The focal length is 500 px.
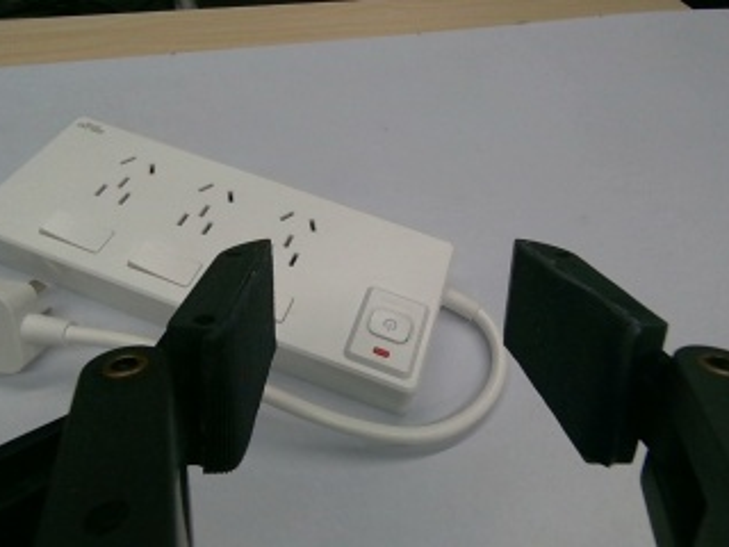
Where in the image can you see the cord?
(449, 429)

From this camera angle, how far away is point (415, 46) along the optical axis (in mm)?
409

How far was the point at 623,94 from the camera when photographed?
1.356 ft

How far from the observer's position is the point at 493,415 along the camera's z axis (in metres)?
0.228

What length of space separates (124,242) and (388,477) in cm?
15.5

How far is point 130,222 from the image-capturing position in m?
0.230

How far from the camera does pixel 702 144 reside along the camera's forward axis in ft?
1.270

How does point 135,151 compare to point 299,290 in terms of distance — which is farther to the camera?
point 135,151

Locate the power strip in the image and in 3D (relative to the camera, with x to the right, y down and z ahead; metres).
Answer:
(158, 229), at (-0.097, -0.021, 0.230)

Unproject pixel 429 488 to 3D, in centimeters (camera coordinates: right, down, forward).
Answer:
(2.7, 8.9, 20.4)

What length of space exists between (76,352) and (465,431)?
176 millimetres

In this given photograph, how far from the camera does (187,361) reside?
76 mm

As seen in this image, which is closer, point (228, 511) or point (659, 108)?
point (228, 511)

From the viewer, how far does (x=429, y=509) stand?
19.9 centimetres

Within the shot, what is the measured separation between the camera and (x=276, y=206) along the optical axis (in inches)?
9.83

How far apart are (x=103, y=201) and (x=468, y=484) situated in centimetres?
21.0

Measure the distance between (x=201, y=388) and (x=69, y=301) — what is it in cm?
18.9

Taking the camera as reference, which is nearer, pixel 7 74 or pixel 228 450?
pixel 228 450

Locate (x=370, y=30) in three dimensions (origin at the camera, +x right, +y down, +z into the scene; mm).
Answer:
(5, -210, 427)
